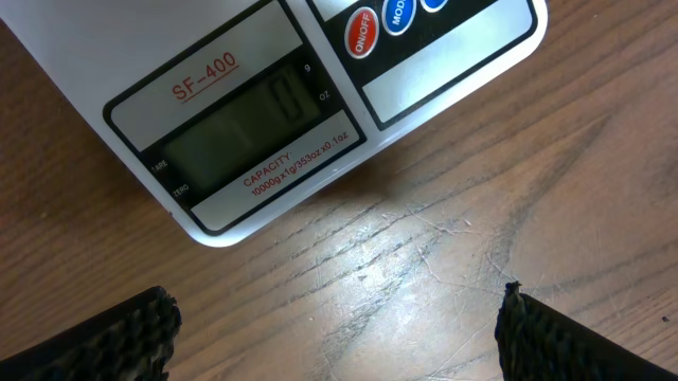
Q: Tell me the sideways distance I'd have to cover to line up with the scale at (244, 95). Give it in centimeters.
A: Left by 3.1cm.
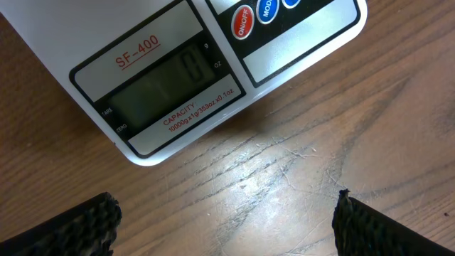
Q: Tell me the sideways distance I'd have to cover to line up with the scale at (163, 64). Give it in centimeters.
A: Left by 3.1cm.
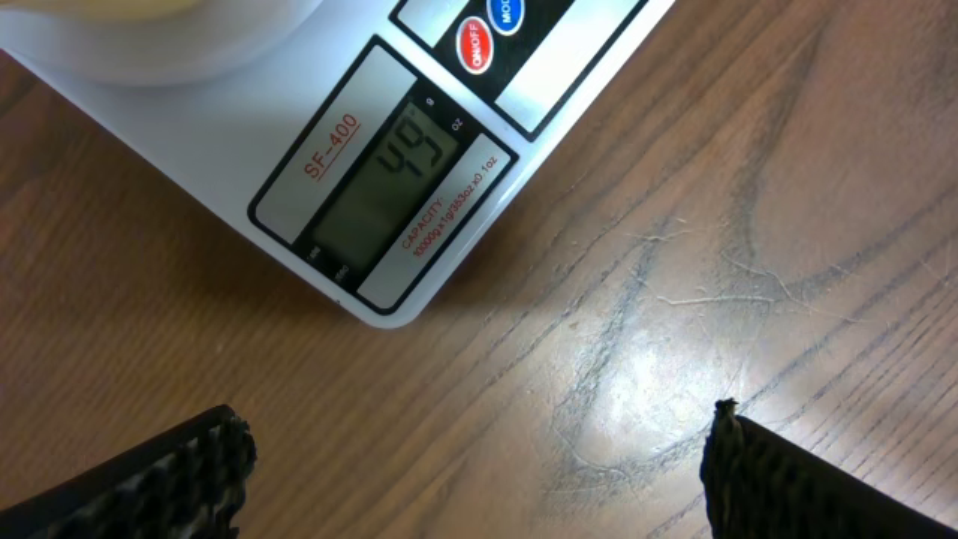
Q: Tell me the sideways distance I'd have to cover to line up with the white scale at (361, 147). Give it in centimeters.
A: Left by 3.6cm.
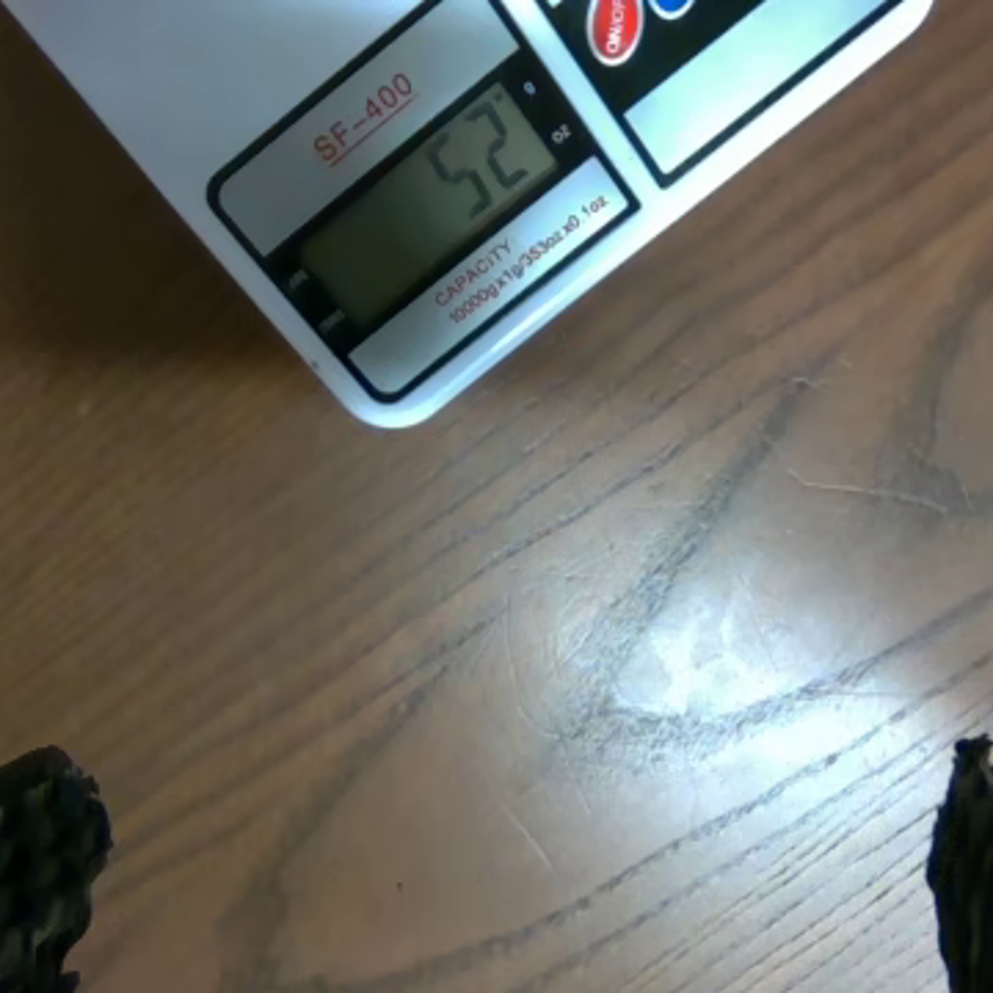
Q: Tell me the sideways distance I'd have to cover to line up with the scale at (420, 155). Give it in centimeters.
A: Left by 2.0cm.
